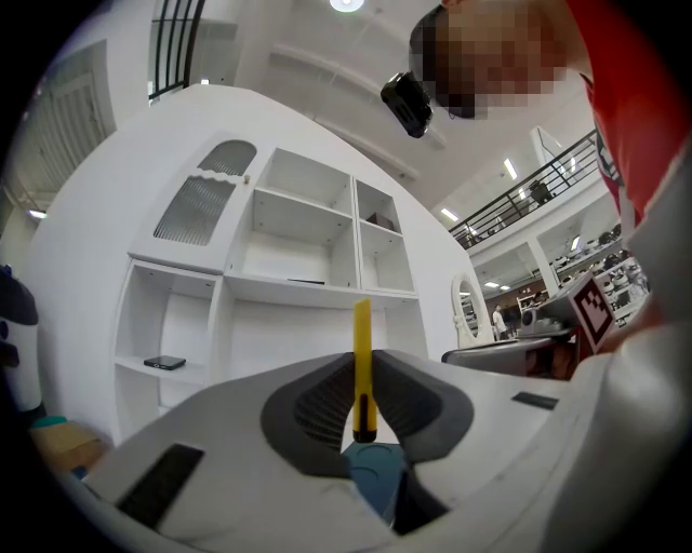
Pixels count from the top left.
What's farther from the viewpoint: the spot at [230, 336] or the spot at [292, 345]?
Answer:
the spot at [292, 345]
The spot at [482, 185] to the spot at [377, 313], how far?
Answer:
5920 millimeters
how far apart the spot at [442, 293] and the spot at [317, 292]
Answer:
1089 millimeters
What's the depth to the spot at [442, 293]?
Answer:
1186 millimeters
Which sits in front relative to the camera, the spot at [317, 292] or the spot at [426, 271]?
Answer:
the spot at [317, 292]
